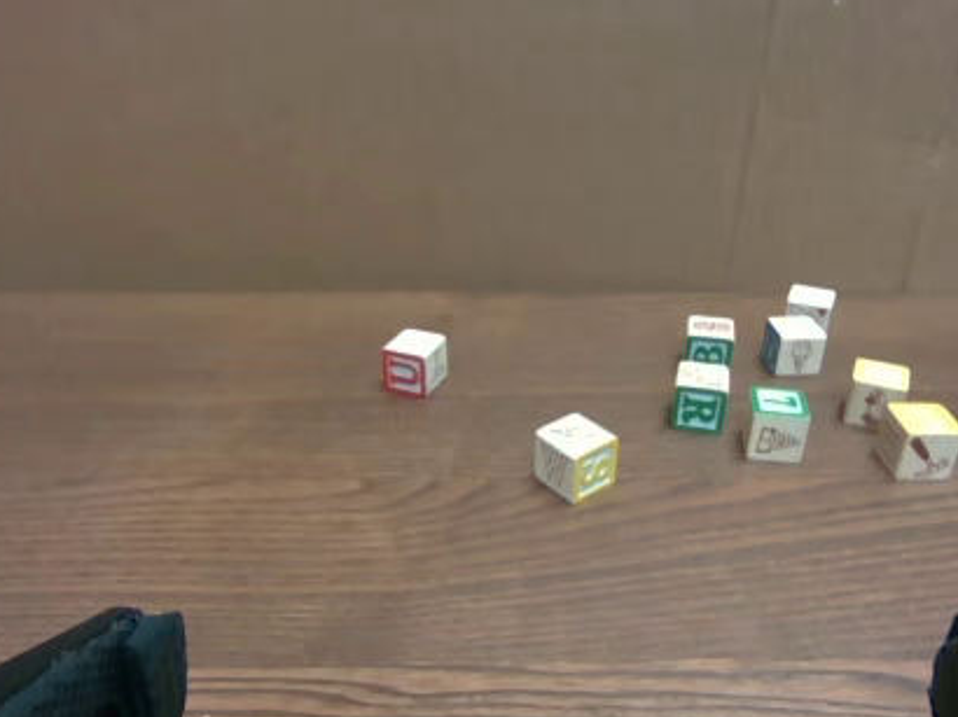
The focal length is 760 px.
- How far should the end effector advance along its axis to be level with the Y-printed cube at pixel [578, 449], in centimeters? Number only.
= 25.5
- Does the end effector need a leftward or rightward shift to align with the Y-printed cube at pixel [578, 449]?
= right
